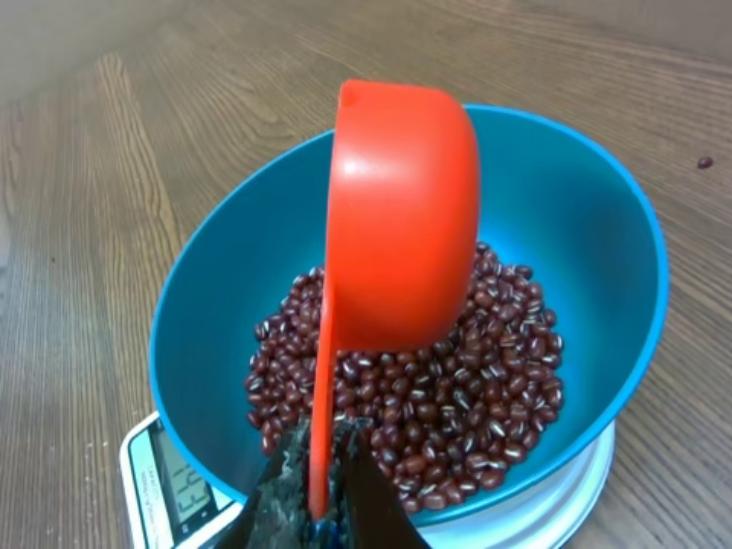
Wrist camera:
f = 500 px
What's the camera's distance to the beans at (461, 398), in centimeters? It's roughly 17.9 centimeters from the lens.
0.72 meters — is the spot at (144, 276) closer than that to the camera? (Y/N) Y
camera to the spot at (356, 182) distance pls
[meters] The camera is 0.094 meters from the spot at (356, 182).
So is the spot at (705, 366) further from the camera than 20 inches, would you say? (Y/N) N
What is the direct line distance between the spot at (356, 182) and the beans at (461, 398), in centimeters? Straight line: 11.1 centimeters.
